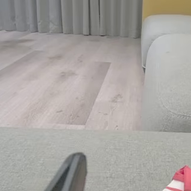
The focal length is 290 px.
Of the spot at pixel (42, 1) and the spot at pixel (152, 8), the more remote from the camera is the spot at pixel (42, 1).
In this image, the depth of the spot at pixel (100, 91) is roughly 1.74 m.
The actual distance between the spot at pixel (152, 8) and the spot at pixel (100, 91) is close to 1.35 m.
In this image, the depth of the spot at pixel (17, 43) is roughly 3.07 m.
The estimated distance from the spot at pixel (90, 42) to the spot at pixel (17, 43) is 0.72 m.
The z-distance from the camera to the spot at pixel (90, 42) is 3.20 m.
